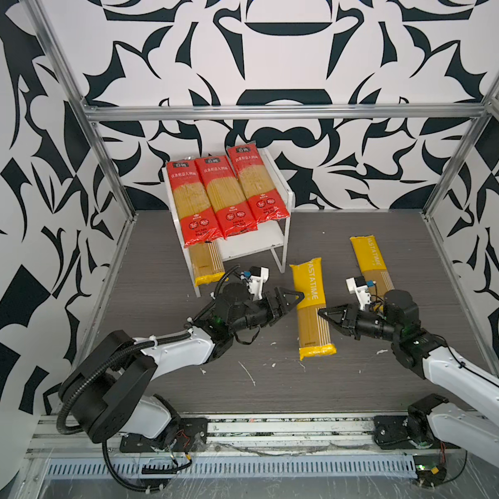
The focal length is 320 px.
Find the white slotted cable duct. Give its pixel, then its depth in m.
(235, 464), 0.721 m
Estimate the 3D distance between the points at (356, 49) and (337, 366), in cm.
85.7
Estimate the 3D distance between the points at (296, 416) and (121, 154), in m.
0.984
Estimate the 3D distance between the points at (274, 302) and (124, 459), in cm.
50.4
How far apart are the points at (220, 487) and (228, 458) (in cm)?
5.5
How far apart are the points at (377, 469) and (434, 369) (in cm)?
31.6
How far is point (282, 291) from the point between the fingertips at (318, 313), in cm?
12.0
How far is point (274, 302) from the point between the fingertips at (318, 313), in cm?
13.2
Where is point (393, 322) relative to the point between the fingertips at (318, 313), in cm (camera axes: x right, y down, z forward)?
13.7, -1.0, -12.3
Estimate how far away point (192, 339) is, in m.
0.593
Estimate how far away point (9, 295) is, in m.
0.673
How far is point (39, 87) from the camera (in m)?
0.801
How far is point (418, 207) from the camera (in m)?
1.293
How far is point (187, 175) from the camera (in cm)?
81.6
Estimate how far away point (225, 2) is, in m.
0.763
